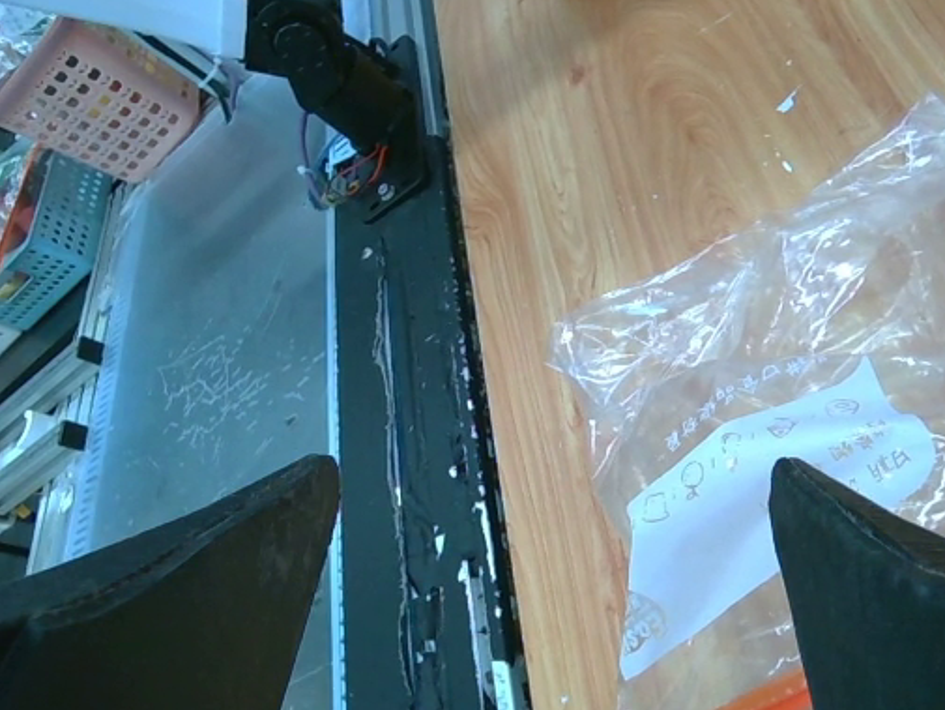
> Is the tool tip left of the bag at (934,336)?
Yes
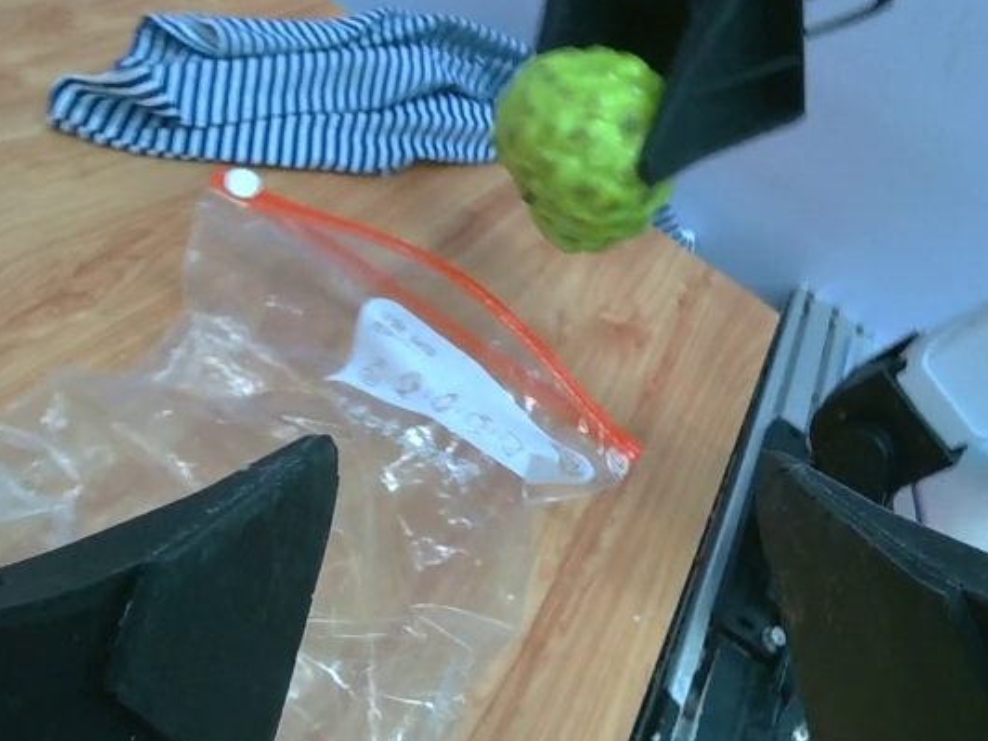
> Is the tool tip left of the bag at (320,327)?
No
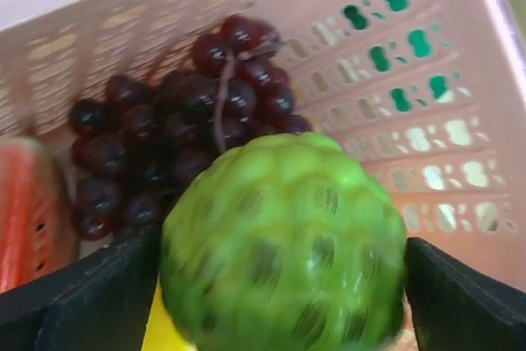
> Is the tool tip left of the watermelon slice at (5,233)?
No
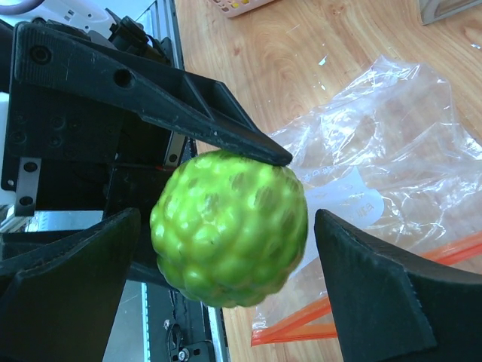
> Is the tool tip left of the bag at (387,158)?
Yes
